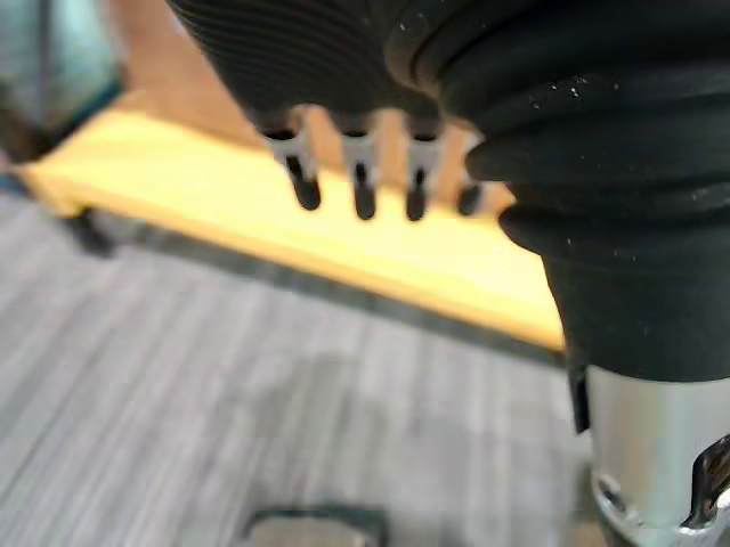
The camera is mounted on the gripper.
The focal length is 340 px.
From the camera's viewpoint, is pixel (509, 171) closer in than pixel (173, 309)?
yes

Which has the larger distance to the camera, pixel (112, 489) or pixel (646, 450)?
Of pixel (112, 489) and pixel (646, 450), the camera is farther from pixel (112, 489).

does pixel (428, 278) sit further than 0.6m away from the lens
no

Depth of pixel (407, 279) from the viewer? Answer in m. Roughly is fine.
Pixel (407, 279) sits 0.44m from the camera.

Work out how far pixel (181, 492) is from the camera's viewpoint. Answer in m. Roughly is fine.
From the viewpoint of this photo, pixel (181, 492) is 0.43m away.

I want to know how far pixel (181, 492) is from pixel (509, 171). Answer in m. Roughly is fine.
Straight-line distance, pixel (181, 492) to pixel (509, 171): 0.53m.

